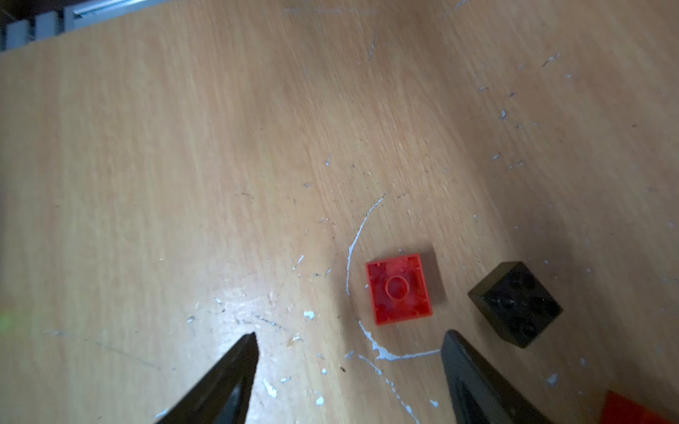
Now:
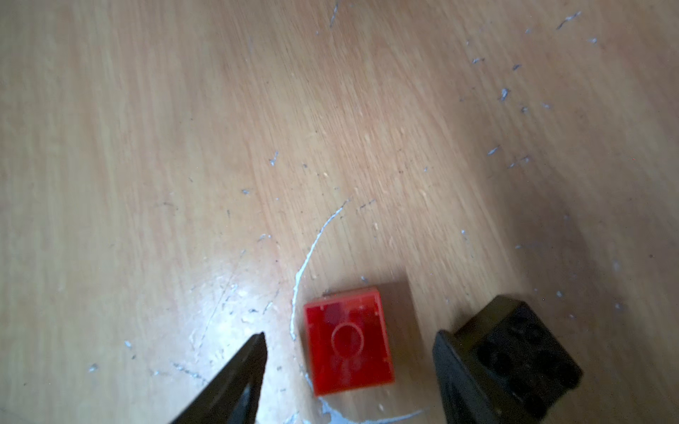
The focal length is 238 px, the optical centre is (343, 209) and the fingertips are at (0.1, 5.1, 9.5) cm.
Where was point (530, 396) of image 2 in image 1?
[526, 323]
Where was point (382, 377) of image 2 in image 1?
[423, 312]
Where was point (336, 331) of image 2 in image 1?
[389, 281]
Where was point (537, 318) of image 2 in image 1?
[530, 272]
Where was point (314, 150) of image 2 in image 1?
[359, 154]
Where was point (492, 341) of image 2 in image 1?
[499, 288]
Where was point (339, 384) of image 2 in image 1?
[392, 317]
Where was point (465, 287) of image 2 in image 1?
[477, 257]
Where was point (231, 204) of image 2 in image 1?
[295, 195]
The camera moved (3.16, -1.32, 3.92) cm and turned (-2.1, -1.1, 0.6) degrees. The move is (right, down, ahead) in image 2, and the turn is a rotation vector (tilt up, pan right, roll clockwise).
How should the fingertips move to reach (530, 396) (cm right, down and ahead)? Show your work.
Match in image 1: (526, 323)
Lens distortion: small
With the camera's turn undone = (526, 323) rotated by (2.1, 1.1, -0.6) degrees = (531, 312)
Parallax in y = 312 - 396 = -84 px
Pixels from centre = 312 - 209 = 103 px
Depth = (focal length * move down - pixels from centre * move ahead) / parallax = (238 * (-1.32) - 103 * 3.92) / (-84) = (-314.16 - 403.76) / (-84) = -717.92 / (-84) = 8.5 cm
Right of the camera ≈ 6.8 cm
Down from the camera ≈ 6.3 cm
From the fingertips = (right, down, depth) - fingertips = (6.8, 6.3, 8.5) - (0.1, 5.1, 9.5) = (6.7, 1.2, -1.0) cm
Between the fingers? no
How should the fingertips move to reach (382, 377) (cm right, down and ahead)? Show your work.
Match in image 1: (423, 312)
Lens distortion: small
With the camera's turn undone = (423, 312) rotated by (2.1, 1.1, -0.6) degrees = (428, 302)
Parallax in y = 302 - 377 = -75 px
Pixels from centre = 302 - 209 = 93 px
Depth = (focal length * move down - pixels from centre * move ahead) / parallax = (238 * (-1.32) - 93 * 3.92) / (-75) = (-314.16 - 364.56) / (-75) = -678.72 / (-75) = 9.0 cm
Right of the camera ≈ 1.5 cm
Down from the camera ≈ 6.0 cm
From the fingertips = (right, down, depth) - fingertips = (1.5, 6.0, 9.0) - (0.1, 5.1, 9.5) = (1.4, 0.9, -0.5) cm
Between the fingers? yes
